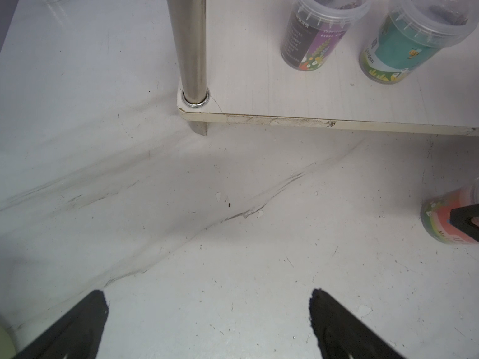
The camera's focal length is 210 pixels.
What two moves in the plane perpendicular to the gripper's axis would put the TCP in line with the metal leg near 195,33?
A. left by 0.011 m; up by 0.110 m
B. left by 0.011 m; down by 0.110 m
A. left by 0.011 m; up by 0.110 m
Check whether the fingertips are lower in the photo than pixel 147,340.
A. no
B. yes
A. no
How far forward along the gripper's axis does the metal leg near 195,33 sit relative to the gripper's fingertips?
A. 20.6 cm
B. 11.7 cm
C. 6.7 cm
B. 11.7 cm
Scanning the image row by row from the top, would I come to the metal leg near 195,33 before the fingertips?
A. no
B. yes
B. yes
